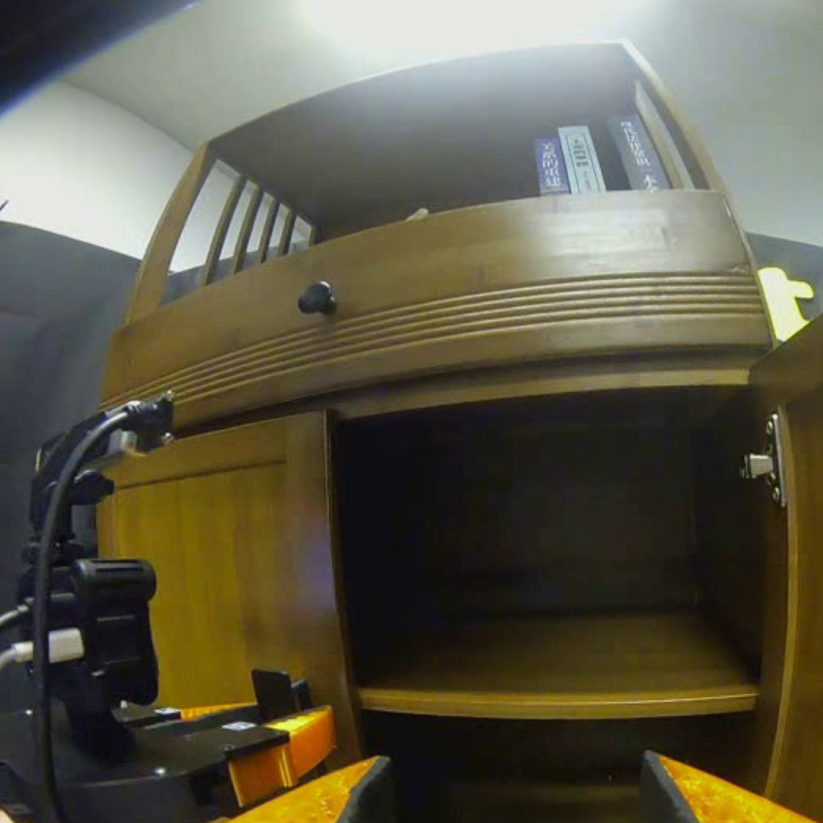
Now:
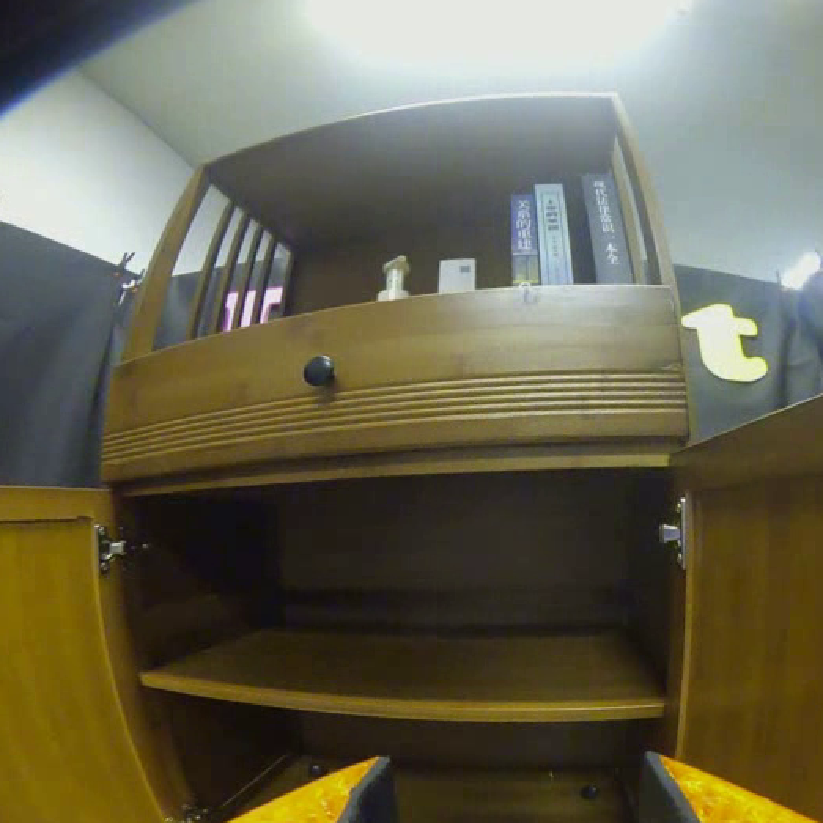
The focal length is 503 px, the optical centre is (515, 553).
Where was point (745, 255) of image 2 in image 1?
[791, 223]
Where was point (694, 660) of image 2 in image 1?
[800, 629]
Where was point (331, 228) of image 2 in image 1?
[353, 201]
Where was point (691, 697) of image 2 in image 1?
[797, 681]
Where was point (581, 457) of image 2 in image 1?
[638, 373]
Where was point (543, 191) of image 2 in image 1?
[568, 133]
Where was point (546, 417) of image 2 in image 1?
[591, 327]
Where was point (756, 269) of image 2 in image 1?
[804, 235]
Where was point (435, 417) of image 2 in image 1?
[453, 336]
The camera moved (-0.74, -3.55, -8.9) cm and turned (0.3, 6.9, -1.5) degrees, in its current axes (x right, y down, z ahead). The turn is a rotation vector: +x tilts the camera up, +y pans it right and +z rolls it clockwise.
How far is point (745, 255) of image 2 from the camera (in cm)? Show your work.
Same point in image 1: (791, 223)
Lens distortion: too large to triangulate
Depth by eye ~ 109.1 cm
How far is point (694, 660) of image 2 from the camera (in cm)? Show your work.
Same point in image 1: (800, 629)
Lens distortion: too large to triangulate
Depth by eye ~ 34.0 cm
